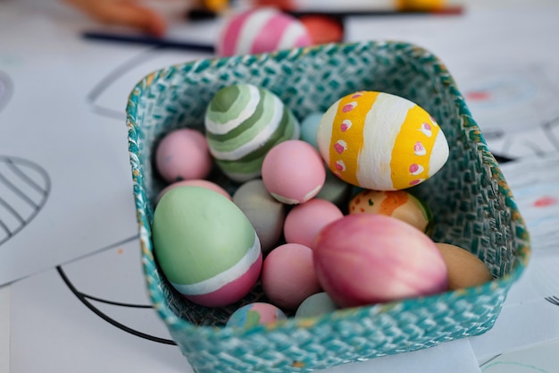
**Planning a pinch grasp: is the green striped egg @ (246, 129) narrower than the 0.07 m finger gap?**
yes

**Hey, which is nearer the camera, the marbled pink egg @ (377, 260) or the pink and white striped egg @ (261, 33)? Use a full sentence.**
Of the pink and white striped egg @ (261, 33) and the marbled pink egg @ (377, 260), the one nearer the lens is the marbled pink egg.

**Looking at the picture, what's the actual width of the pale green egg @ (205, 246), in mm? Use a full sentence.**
Measured across, the pale green egg @ (205, 246) comes to 41 mm.

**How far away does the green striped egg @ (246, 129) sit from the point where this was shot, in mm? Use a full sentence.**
In camera coordinates, the green striped egg @ (246, 129) has a depth of 412 mm.

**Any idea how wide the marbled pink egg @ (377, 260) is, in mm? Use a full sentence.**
The real-world width of the marbled pink egg @ (377, 260) is close to 34 mm.

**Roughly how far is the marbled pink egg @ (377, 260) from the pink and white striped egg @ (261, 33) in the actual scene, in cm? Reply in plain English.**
Straight-line distance, the marbled pink egg @ (377, 260) to the pink and white striped egg @ (261, 33): 20.5 cm.

